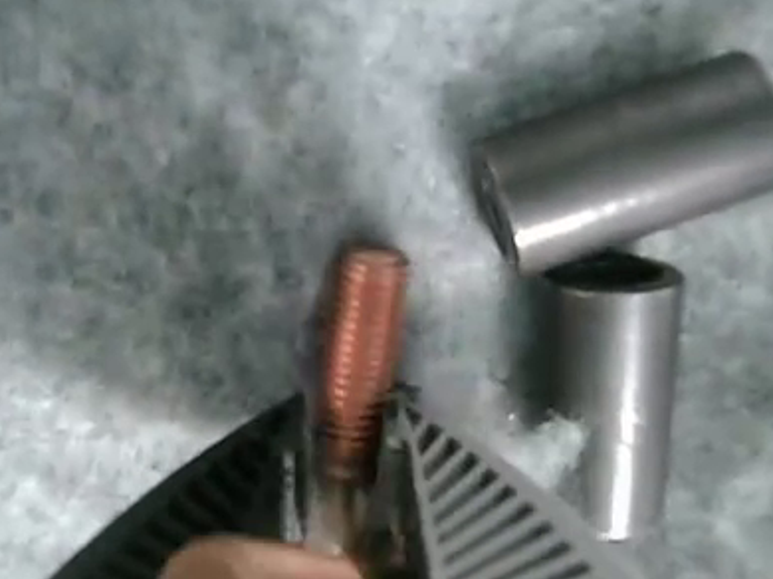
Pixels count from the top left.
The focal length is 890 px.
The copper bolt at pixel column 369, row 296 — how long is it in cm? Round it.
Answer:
3
